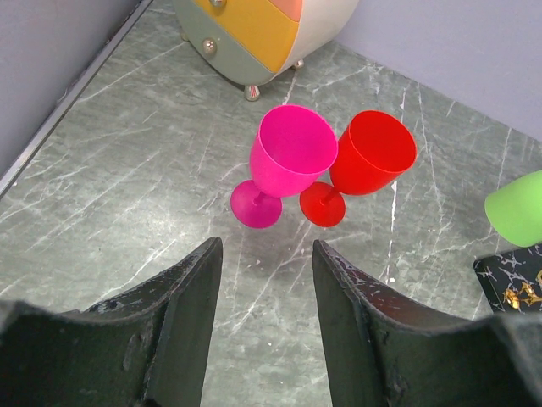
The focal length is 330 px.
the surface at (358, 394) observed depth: 8.4 cm
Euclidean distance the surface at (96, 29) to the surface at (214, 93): 20.2 cm
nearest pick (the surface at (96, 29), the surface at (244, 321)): the surface at (244, 321)
